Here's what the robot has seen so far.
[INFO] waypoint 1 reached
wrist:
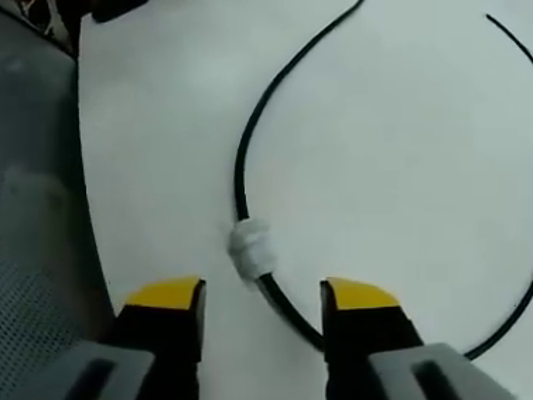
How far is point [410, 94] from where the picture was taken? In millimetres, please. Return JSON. {"value_mm": 231}
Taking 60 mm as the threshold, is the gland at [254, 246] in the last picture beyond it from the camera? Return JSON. {"value": true}
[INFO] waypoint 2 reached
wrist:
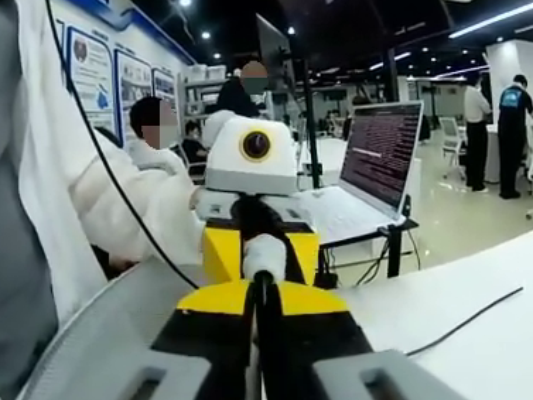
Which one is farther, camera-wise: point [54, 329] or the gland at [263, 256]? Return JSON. {"value": "point [54, 329]"}
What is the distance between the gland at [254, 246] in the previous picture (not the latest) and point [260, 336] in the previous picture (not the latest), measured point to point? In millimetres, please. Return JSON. {"value_mm": 51}
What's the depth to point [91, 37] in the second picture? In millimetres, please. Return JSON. {"value_mm": 1784}
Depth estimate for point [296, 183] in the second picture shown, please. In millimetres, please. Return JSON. {"value_mm": 256}
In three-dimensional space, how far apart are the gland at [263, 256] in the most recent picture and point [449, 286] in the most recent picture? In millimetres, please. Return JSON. {"value_mm": 593}
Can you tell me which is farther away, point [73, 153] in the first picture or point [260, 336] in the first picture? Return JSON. {"value": "point [73, 153] in the first picture"}
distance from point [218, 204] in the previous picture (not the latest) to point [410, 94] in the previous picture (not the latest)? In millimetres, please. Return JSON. {"value_mm": 190}
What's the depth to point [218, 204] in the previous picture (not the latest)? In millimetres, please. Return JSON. {"value_mm": 192}
